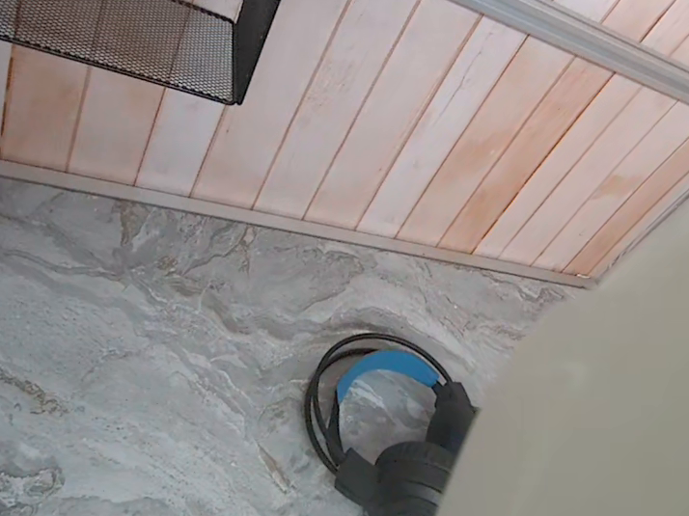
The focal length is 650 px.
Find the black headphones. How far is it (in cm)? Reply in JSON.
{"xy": [388, 482], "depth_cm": 60.9}
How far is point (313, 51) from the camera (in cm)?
70.4
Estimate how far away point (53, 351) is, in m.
0.59
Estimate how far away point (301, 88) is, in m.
0.73
